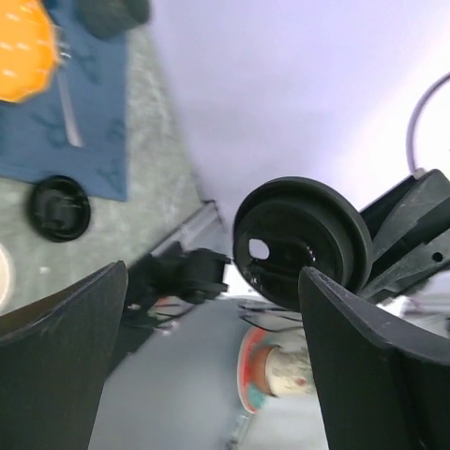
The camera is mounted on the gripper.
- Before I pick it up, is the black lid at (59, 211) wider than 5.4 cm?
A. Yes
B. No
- A. Yes
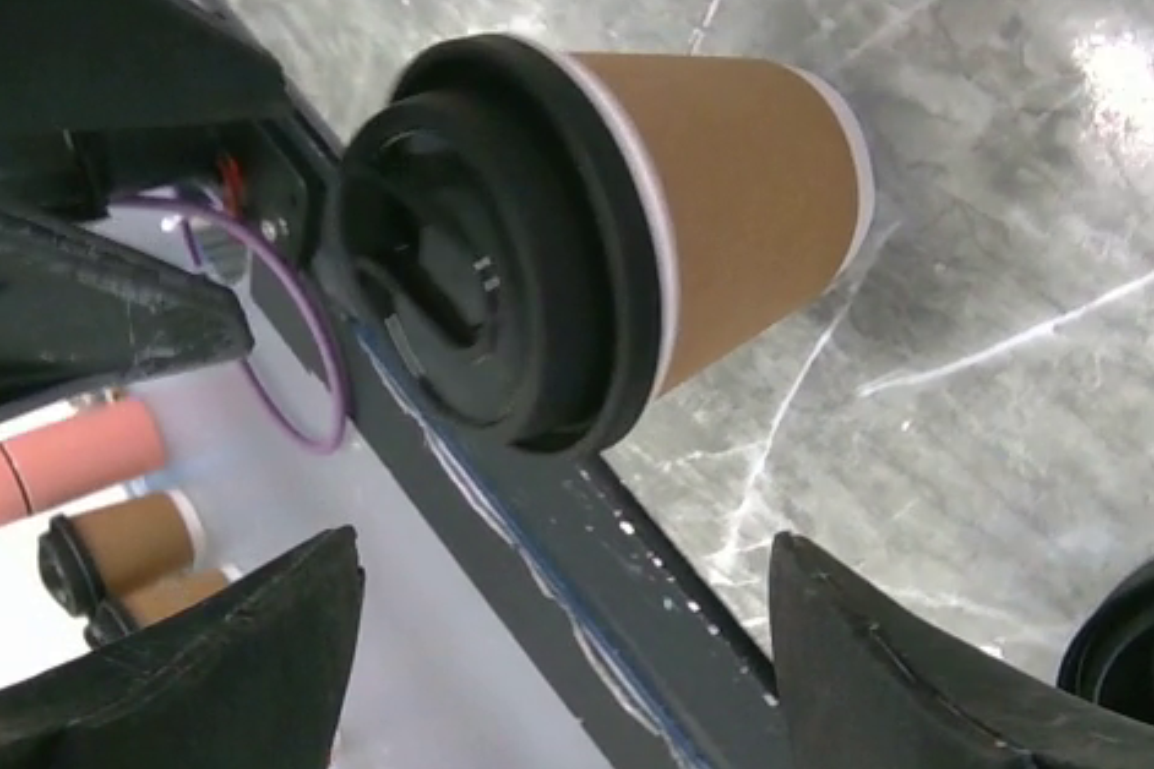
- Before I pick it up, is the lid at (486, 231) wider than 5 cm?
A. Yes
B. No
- A. Yes
